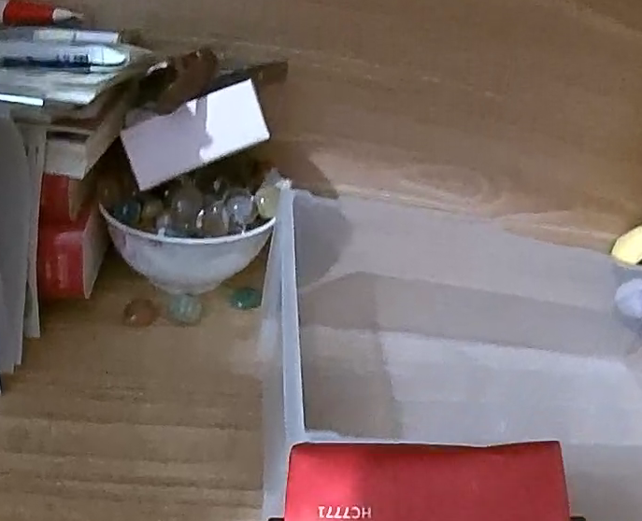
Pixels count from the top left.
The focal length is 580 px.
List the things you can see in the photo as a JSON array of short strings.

["white bowl", "glass marbles", "small white card-like object", "translucent plastic bin", "books and papers", "pen", "red pencil", "wooden surface", "yellow object", "red gripper part"]

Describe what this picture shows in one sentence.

A wooden surface holds a white bowl full of glass marbles with a small white card-like object on top, next to a translucent plastic bin and a stack of books and papers, with a red gripper part at the bottom edge.

Pixel (279, 14) is how far from the camera (m)?

0.331

I want the depth gap: how far behind pixel (163, 69) is pixel (313, 184) (m)?

0.067

Compare pixel (267, 148) with the translucent rectangular plastic bin at (502, 381): which one is closer to the camera?

translucent rectangular plastic bin at (502, 381)

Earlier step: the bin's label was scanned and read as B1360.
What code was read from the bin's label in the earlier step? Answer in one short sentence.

The label was read as B1360.

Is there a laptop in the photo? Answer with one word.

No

distance from camera to pixel (85, 175) (m)?

0.274

